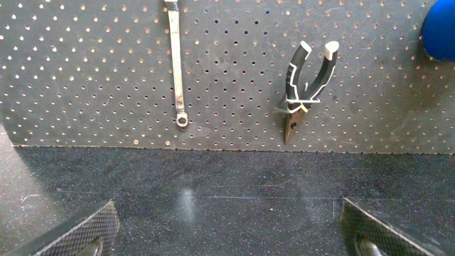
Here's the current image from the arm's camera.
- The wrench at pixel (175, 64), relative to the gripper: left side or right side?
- Left.
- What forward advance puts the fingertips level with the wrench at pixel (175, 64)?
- 9.8 inches.
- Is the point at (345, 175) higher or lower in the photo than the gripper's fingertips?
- Higher.
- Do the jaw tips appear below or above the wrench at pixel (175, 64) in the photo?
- Below.
